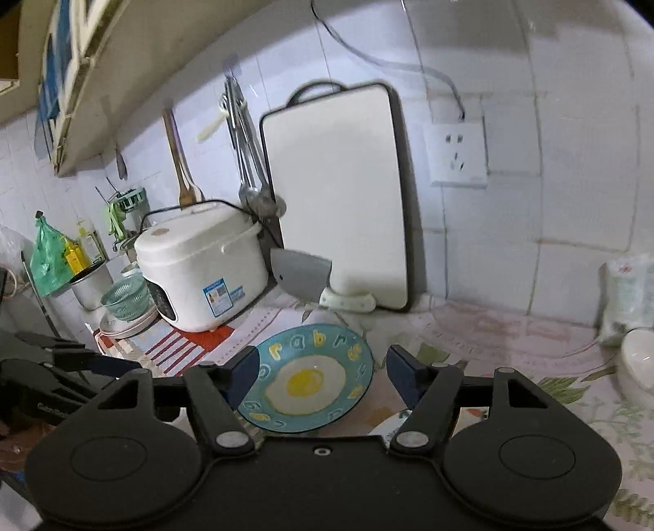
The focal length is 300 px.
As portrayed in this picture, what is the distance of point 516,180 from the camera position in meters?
0.329

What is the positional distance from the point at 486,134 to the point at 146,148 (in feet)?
3.336

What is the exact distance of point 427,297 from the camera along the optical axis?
50.1 centimetres

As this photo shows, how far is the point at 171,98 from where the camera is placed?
25.21 inches

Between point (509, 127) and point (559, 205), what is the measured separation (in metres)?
0.122

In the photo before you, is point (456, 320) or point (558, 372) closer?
point (558, 372)

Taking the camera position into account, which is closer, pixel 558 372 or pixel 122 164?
pixel 558 372

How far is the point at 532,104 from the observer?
25.9cm

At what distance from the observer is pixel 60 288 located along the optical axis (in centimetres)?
125.1

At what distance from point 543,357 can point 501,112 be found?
0.329m

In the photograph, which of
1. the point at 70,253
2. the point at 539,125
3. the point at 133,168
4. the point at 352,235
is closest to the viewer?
the point at 539,125

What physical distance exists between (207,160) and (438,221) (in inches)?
22.44

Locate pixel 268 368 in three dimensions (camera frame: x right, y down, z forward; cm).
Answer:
(-8.0, 12.7, 44.2)

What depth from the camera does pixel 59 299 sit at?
1.268 m

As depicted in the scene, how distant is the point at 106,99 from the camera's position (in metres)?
0.544

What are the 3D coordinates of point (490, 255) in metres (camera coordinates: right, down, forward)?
(0.254, -0.043, 0.409)

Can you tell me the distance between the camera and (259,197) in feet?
1.787

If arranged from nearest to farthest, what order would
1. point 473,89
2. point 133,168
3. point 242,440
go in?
point 242,440 < point 473,89 < point 133,168

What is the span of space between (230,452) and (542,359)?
16.73 inches

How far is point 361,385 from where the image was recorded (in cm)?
36.1

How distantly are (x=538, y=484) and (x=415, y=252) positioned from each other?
47.7 cm

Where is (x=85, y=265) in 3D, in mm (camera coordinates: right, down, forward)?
(-1279, -96, 1281)

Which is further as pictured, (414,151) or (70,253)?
(70,253)
